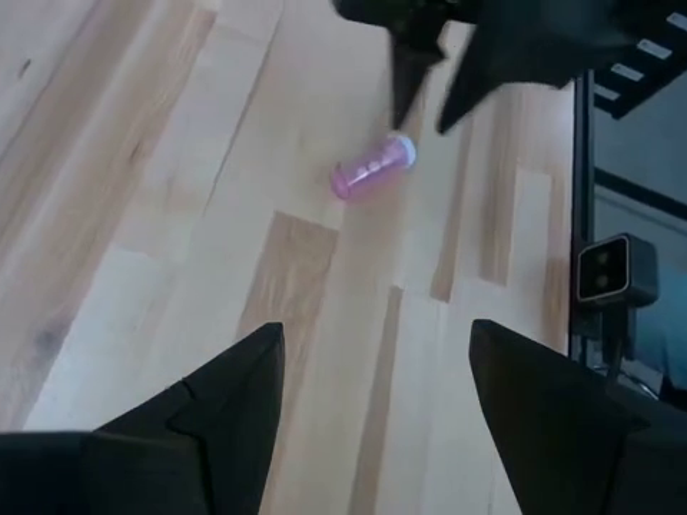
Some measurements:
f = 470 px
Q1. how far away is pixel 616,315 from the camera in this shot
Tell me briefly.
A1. The depth of pixel 616,315 is 31.9 centimetres.

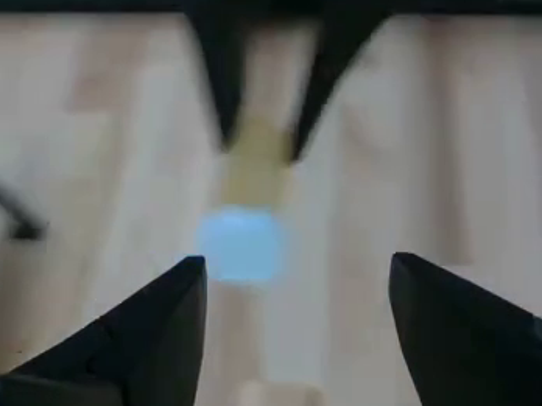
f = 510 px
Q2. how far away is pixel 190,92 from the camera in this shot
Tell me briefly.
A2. The depth of pixel 190,92 is 39.4 centimetres.

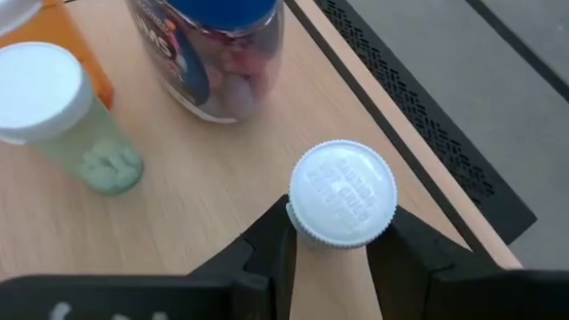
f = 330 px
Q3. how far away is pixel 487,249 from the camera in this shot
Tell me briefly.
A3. The depth of pixel 487,249 is 16.8 centimetres.

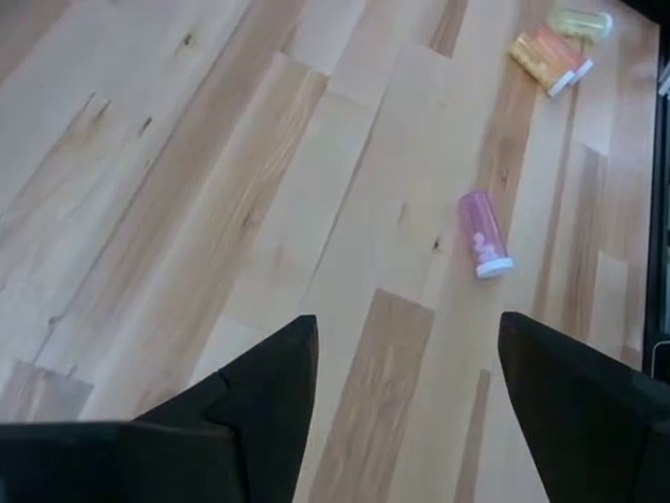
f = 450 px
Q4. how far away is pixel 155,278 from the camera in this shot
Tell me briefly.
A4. The depth of pixel 155,278 is 27.5 centimetres.

